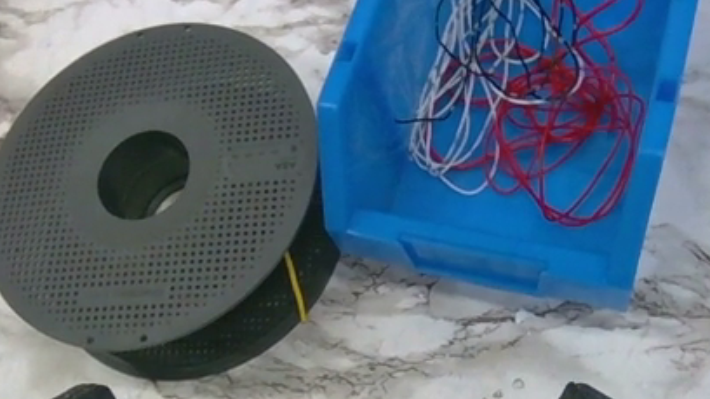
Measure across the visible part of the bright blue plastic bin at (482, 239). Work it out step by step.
Real size ~ 14.9 cm
Edges: (348, 27), (676, 100)
Size in the image = sqrt((676 - 348)**2 + (100 - 27)**2) = 336 px
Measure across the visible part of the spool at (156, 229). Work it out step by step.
Real size ~ 20.3 cm
Edges: (125, 37), (181, 378)
Size in the image = sqrt((181 - 125)**2 + (378 - 37)**2) = 346 px
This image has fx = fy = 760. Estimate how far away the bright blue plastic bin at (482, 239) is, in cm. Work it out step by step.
Depth = focal length * real size / size in the image = 760 * 14.9 / 336 = 33.7 cm
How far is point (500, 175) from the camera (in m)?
0.430
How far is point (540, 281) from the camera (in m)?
0.363
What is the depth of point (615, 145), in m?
0.418
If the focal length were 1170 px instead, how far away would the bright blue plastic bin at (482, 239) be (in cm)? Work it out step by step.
Depth = focal length * real size / size in the image = 1170 * 14.9 / 336 = 51.9 cm
